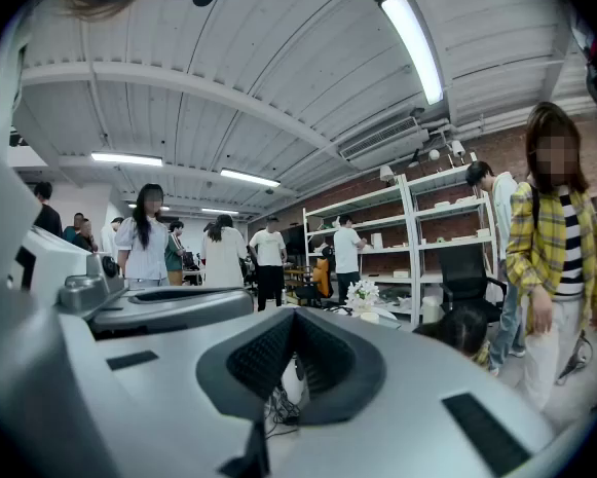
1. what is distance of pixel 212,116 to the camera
1.70 m
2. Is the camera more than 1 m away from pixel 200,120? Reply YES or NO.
YES
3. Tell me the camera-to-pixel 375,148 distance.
2.28 m
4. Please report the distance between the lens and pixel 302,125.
2.06 m
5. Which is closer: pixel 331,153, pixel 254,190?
Pixel 331,153
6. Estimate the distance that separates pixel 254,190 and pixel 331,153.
2.84 m
